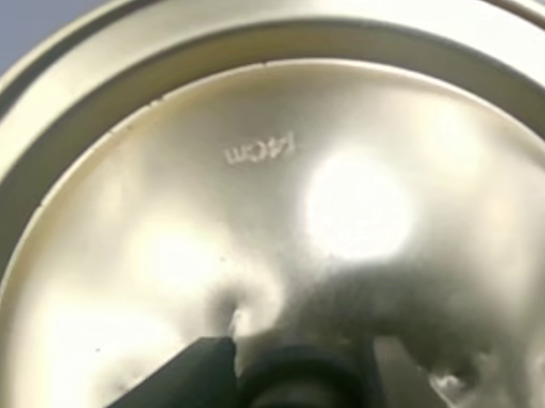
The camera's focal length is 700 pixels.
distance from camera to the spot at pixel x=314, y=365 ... 4.7 inches
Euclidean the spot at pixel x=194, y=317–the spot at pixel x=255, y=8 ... 2.4 inches
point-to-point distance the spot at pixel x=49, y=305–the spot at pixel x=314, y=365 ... 2.3 inches
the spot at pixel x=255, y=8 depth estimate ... 5.1 inches
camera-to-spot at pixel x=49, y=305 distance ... 5.7 inches
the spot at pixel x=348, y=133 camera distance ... 5.3 inches
